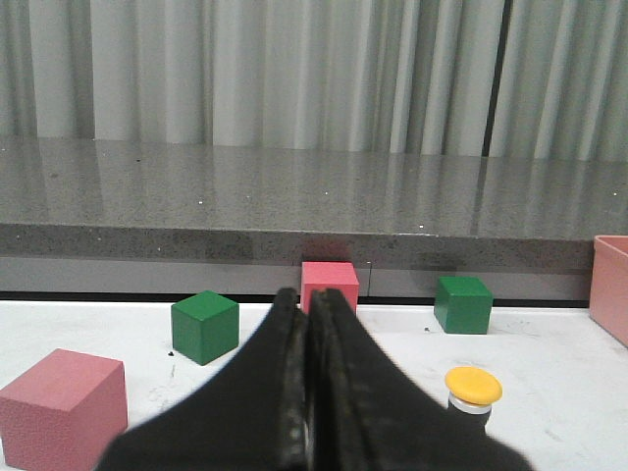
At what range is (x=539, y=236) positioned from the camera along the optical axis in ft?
1.958

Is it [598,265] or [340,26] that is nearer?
[598,265]

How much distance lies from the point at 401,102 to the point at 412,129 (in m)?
0.086

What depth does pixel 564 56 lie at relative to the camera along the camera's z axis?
1.151m

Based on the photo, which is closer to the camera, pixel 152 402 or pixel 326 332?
pixel 326 332

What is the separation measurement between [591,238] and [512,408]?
276mm

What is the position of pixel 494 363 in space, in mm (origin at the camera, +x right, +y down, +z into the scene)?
(182, 153, 493)

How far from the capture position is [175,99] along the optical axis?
44.87 inches

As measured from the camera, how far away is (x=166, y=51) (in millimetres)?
1102

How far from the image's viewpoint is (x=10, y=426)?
0.326 metres

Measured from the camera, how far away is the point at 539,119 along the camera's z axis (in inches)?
47.60

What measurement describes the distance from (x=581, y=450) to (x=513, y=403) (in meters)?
0.064

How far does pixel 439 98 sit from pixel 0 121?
1.027 meters

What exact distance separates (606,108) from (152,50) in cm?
113.0

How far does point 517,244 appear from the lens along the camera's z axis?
23.09 inches

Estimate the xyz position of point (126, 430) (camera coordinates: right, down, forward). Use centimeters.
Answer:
(-14.3, 16.4, 36.8)

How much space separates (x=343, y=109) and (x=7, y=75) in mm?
768

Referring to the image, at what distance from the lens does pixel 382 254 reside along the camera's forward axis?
0.584 meters

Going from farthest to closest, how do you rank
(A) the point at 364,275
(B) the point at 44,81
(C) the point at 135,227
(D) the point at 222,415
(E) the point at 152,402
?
(B) the point at 44,81 > (A) the point at 364,275 > (C) the point at 135,227 > (E) the point at 152,402 > (D) the point at 222,415

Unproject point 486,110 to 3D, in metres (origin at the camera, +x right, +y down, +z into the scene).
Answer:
(0.422, -0.254, 1.190)

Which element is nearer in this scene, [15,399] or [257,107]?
[15,399]

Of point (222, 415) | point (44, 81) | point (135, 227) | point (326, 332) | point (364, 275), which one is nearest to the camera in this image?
point (222, 415)

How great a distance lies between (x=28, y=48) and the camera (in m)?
1.071
